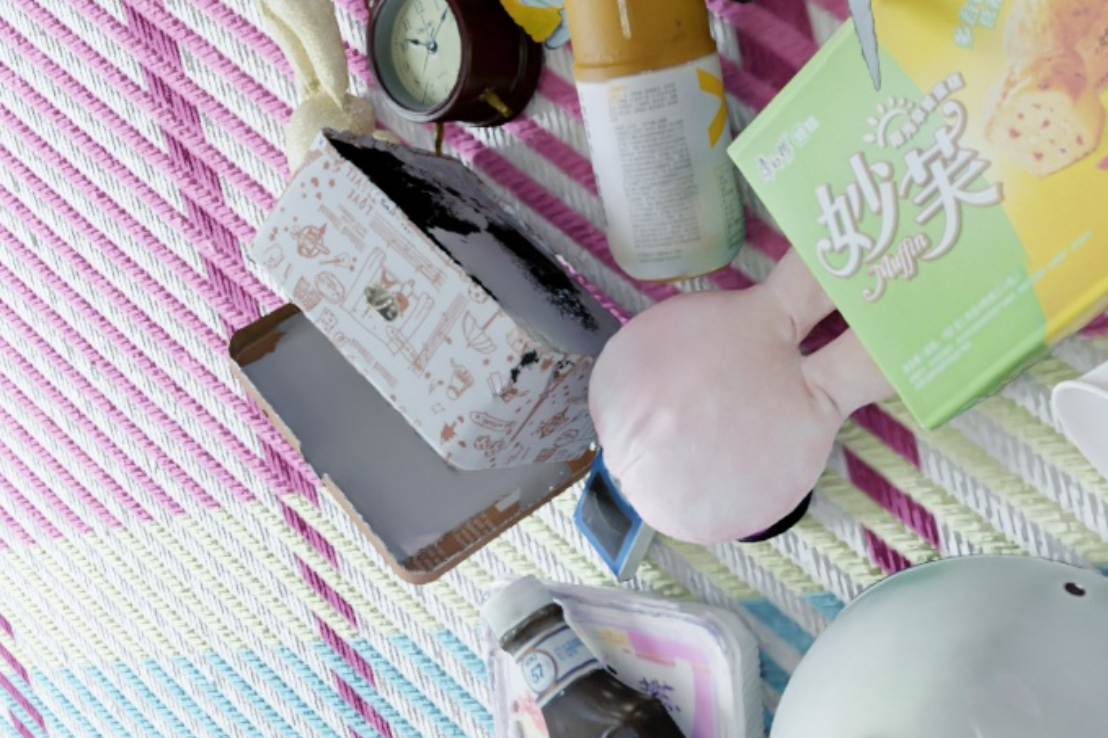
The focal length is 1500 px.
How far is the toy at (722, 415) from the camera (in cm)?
71.1
